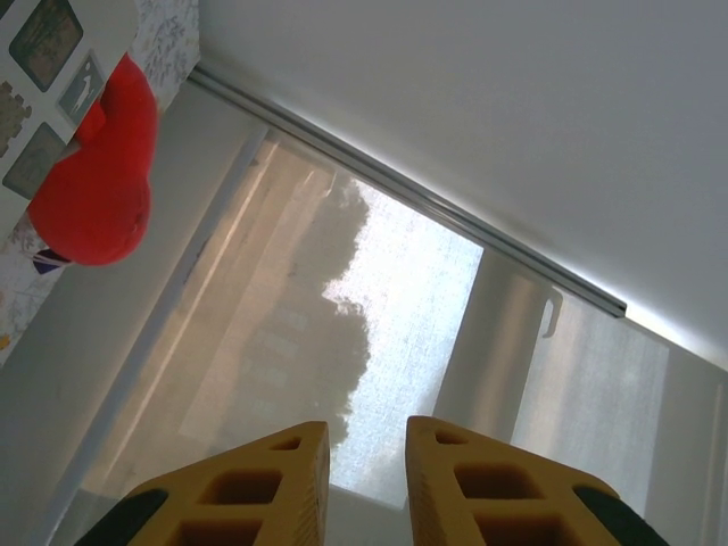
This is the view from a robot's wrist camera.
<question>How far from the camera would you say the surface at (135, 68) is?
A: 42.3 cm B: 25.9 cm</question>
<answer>A: 42.3 cm</answer>
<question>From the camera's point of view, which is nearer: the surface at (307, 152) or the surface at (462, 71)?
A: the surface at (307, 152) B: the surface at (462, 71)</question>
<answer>B: the surface at (462, 71)</answer>
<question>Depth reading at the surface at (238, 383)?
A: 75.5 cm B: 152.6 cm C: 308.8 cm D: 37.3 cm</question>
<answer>A: 75.5 cm</answer>
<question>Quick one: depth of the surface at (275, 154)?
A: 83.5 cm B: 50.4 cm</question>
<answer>A: 83.5 cm</answer>
